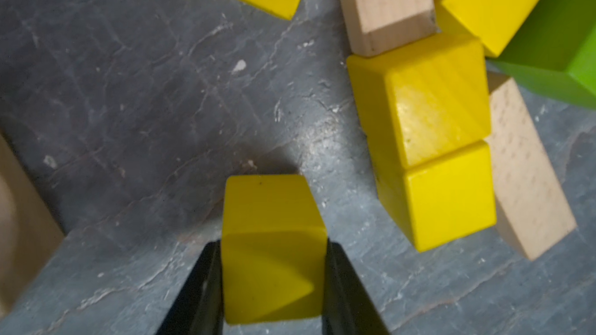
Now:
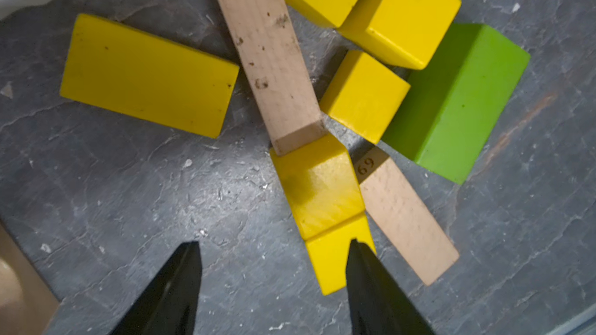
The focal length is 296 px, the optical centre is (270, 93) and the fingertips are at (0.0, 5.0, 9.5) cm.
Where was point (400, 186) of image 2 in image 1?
[519, 121]
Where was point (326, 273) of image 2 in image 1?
[427, 221]
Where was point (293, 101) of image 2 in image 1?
out of view
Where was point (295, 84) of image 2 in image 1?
out of view
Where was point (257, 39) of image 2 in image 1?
out of view
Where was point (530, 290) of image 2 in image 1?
out of view
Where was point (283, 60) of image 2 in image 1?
out of view
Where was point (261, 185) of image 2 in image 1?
[330, 108]
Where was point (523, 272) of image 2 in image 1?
out of view
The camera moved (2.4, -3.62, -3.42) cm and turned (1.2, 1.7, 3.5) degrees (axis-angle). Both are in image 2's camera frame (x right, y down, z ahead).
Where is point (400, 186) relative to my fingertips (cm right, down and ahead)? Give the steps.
Match in image 1: (519, 121)
Lens distortion: small
Corrected for the turn = (519, 121) rotated by (-1.2, -1.7, -3.5) degrees = (506, 112)
Parallax in x = 506 − 400 = 106 px
Pixels from centre = 506 − 270 = 236 px
Depth = (focal length × move right − pixels from centre × move ahead) ÷ parallax = (296 × 2.4 − 236 × (-3.42)) ÷ 106 = (710.4 − (-807.12)) ÷ 106 = 1517.52 ÷ 106 = 14.3 cm
Right of the camera ≈ 6.3 cm
Down from the camera ≈ 4.2 cm
From the fingertips = (right, down, depth) − fingertips = (6.3, 4.2, 14.3) − (0.0, 5.0, 9.5) = (6.3, -0.8, 4.8) cm
Would the fingertips close on that exact spot? no
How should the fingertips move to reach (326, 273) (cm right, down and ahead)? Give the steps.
Match in image 1: (427, 221)
Lens distortion: small
Corrected for the turn = (427, 221) rotated by (-1.2, -1.7, -3.5) degrees = (425, 217)
Parallax in x = 425 − 326 = 99 px
Pixels from centre = 425 − 270 = 155 px
Depth = (focal length × move right − pixels from centre × move ahead) ÷ parallax = (296 × 2.4 − 155 × (-3.42)) ÷ 99 = (710.4 − (-530.1)) ÷ 99 = 1240.5 ÷ 99 = 12.5 cm
Right of the camera ≈ 2.4 cm
Down from the camera ≈ 7.1 cm
From the fingertips = (right, down, depth) − fingertips = (2.4, 7.1, 12.5) − (0.0, 5.0, 9.5) = (2.4, 2.1, 3.0) cm
Would the fingertips close on that exact spot? no
